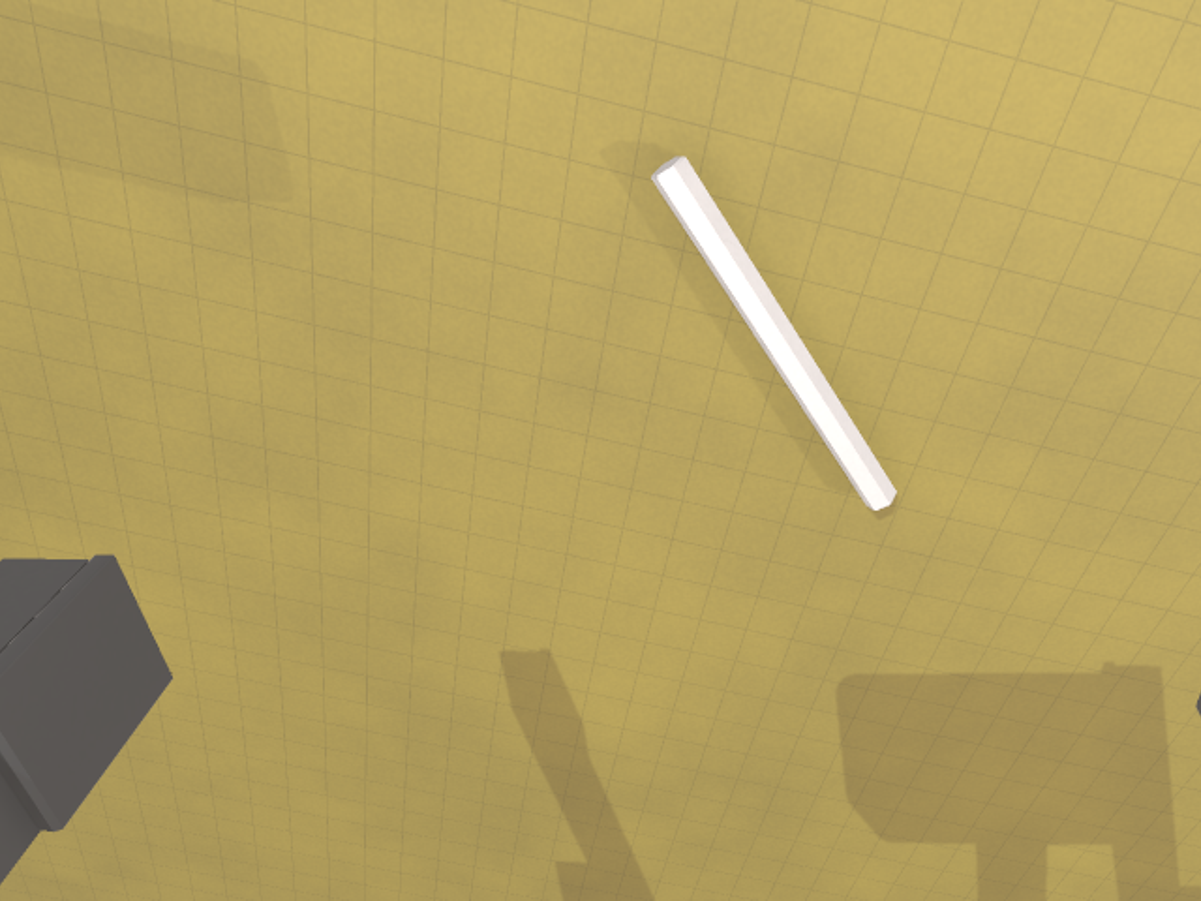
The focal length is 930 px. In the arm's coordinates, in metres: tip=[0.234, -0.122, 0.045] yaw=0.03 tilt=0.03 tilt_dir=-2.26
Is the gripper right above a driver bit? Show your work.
Driver bit: at (772, 327)
Spot straight below the gripper: (721, 319)
Offset right in the picture ~ 0.008 m
Offset up in the picture ~ 0.001 m
Picture right, in the arm's axes = (cos(yaw), sin(yaw)) = (cos(0.03), sin(0.03)) = (1.000, 0.030)
Picture up, in the arm's axes = (-sin(yaw), cos(yaw)) = (-0.030, 1.000)
Move = offset right * picture right + offset up * picture up = 0.008 * (1.000, 0.030) + 0.001 * (-0.030, 1.000) = (0.008, 0.001) m
Goal = tip + move = (0.234, -0.122) + (0.008, 0.001) = (0.242, -0.121) m
Length of the move = sqrt(0.008**2 + 0.001**2) = 0.008 m
Lined up (within 0.02 m)? 0.008 < 0.02, so yes
